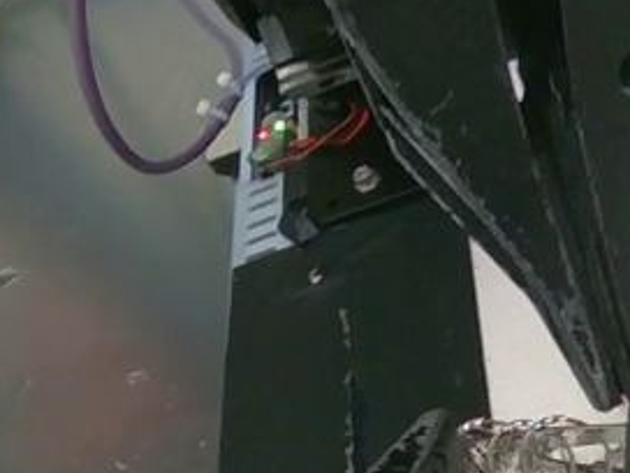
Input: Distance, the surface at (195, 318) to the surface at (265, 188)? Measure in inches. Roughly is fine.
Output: 3 in.
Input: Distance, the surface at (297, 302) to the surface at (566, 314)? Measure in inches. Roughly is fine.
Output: 12 in.
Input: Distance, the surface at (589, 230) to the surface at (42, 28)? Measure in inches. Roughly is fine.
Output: 26 in.
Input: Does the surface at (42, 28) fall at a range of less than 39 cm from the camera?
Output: No.
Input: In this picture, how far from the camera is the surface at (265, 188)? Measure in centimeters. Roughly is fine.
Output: 55 cm.
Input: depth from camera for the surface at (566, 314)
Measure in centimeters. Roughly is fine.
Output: 19 cm.
